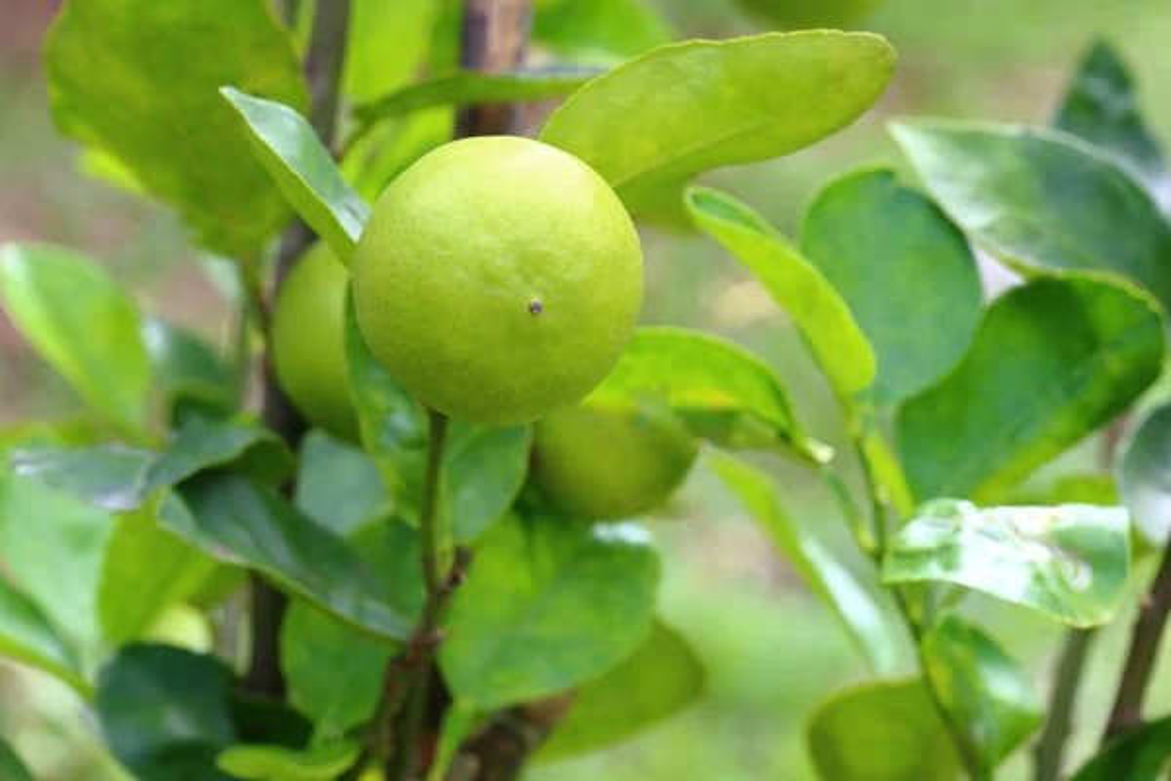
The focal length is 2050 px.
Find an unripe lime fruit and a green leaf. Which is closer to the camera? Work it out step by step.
Unripe lime fruit: pixel (498, 280), depth ≈ 31.5 cm
Green leaf: pixel (717, 106), depth ≈ 34.7 cm
Comparison: 31.5 < 34.7
Closer to the camera: unripe lime fruit
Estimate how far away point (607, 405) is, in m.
0.426
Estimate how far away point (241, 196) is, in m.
0.432
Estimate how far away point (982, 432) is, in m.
0.450
